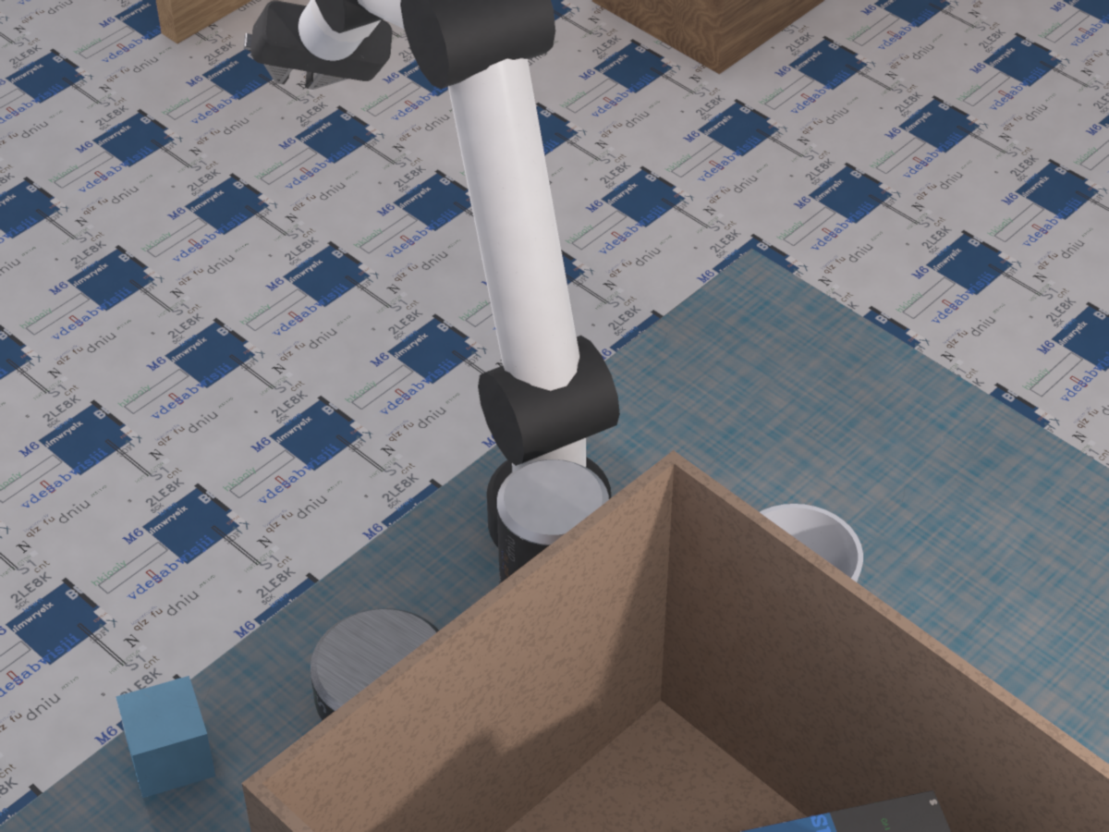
Let me know the depth of the spot at column 810, row 518. Reply in plain English.
Answer:
I'd estimate 1.34 m.
Estimate how far from the lens the block located at column 165, row 736 is. Reply in plain English.
Answer:
1.29 m from the camera.
Give me the depth of the spot at column 861, row 656. Reply in plain English.
Answer:
Somewhere near 1.16 m.
i need the depth for the spot at column 215, row 631
Reply in plain English.
Answer:
Approximately 2.17 m.
